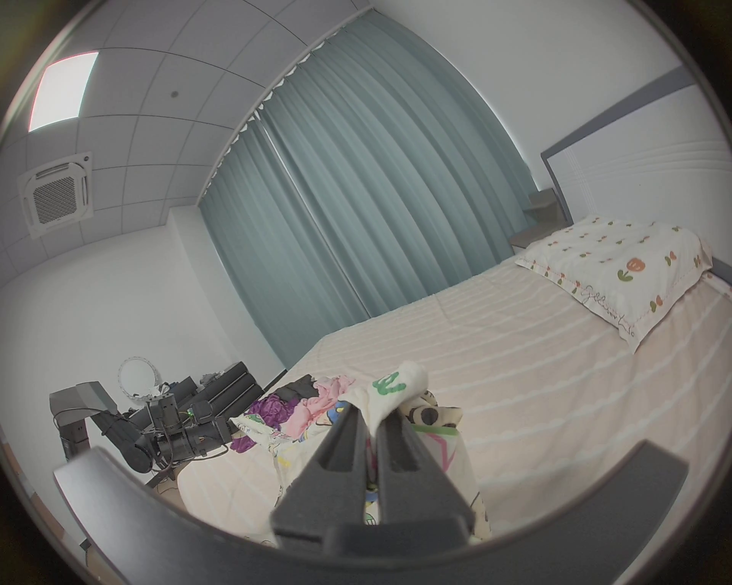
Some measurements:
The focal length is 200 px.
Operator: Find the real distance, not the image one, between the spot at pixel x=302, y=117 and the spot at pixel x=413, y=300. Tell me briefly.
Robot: Just about 6.3 feet.
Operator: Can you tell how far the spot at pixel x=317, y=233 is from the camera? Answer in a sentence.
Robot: It's roughly 5.6 feet from the lens.
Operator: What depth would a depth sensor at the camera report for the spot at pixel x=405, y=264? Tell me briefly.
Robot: Approximately 5.0 feet.
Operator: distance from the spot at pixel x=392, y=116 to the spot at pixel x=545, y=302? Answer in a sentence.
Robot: I'd say 5.1 feet.
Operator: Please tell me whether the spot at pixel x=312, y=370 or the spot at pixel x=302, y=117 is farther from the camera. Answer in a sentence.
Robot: The spot at pixel x=302, y=117 is more distant.
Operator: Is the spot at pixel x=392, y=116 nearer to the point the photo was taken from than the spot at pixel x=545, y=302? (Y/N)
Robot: N
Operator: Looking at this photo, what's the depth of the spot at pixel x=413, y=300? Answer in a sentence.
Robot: The depth is 5.3 feet.
